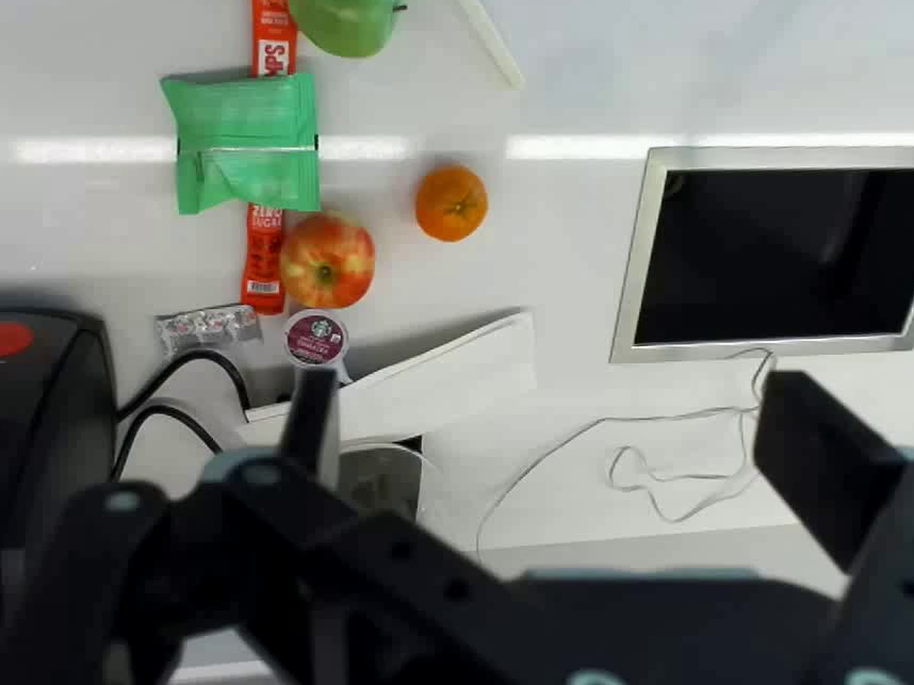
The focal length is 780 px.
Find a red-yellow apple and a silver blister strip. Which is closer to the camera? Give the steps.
Red-yellow apple: pixel (329, 260), depth ≈ 52.9 cm
Silver blister strip: pixel (209, 328), depth ≈ 59.4 cm
Compare the depths: 52.9 < 59.4
Closer: red-yellow apple
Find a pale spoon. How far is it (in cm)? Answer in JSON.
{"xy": [480, 23], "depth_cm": 51.7}
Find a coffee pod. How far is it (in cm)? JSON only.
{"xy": [313, 339], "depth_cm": 56.2}
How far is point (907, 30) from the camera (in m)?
0.567
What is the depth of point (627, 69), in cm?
55.2
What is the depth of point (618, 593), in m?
0.094
